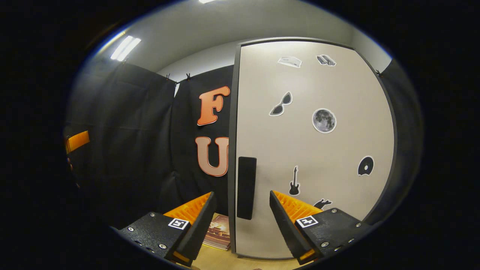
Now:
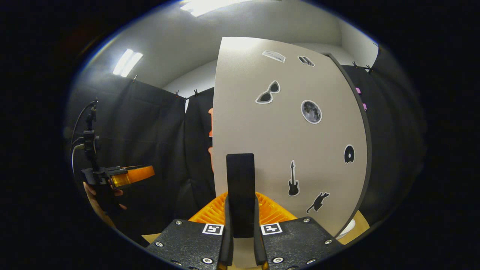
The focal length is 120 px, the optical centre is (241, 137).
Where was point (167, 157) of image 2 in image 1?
[149, 147]
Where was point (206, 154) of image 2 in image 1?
[192, 145]
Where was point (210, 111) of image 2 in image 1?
[201, 96]
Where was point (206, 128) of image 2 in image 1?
[195, 117]
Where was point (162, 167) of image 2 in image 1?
[144, 157]
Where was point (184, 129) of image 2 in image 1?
[171, 115]
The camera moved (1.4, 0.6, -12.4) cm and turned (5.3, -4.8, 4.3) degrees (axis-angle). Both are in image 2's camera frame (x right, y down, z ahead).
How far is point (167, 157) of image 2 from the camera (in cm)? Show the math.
In image 1: (149, 147)
Lens distortion: too large to triangulate
Estimated depth ≈ 88.7 cm
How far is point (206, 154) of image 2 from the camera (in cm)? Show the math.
In image 1: (192, 145)
Lens distortion: small
Corrected for the turn = (192, 145) rotated by (-5.3, 4.8, -4.3) degrees = (204, 159)
Disparity in y = 159 - 154 = 5 px, too small to triangulate
Estimated depth ≈ 101.7 cm
